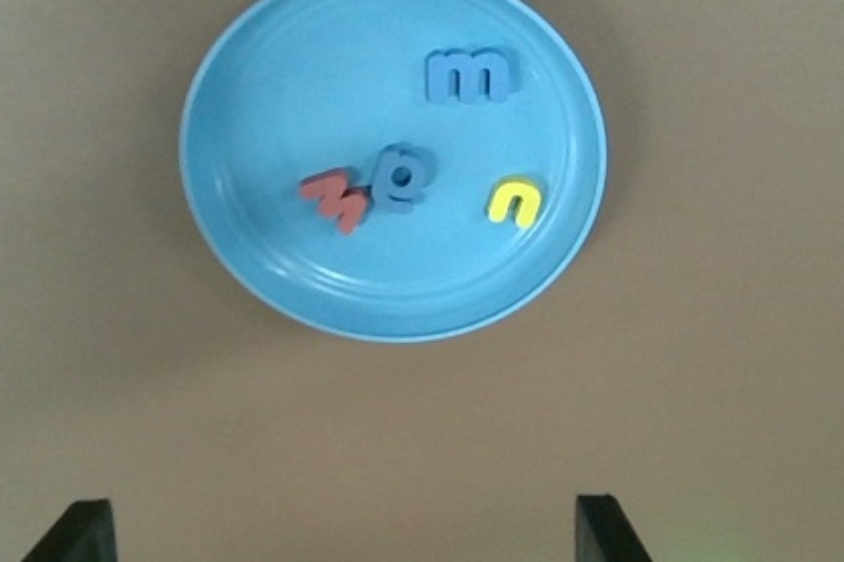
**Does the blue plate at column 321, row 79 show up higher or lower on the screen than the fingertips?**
higher

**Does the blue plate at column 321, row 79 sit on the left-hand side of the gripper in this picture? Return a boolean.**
true

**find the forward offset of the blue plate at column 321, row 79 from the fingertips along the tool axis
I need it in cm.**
21.3 cm

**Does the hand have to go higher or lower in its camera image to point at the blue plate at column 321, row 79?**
up

